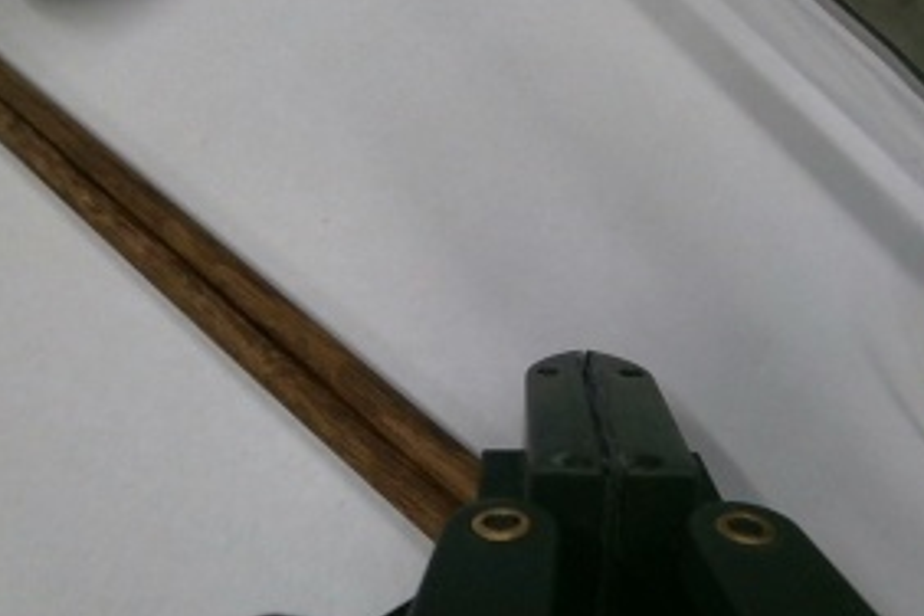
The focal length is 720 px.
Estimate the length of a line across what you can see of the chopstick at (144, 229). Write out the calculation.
True span ≈ 1.3 cm
Opposite edges: (123, 254), (171, 200)
Apparent span = √((171 − 123)² + (254 − 200)²) = 72 px
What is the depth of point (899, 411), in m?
0.114
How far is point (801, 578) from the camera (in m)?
0.061
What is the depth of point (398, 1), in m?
0.143
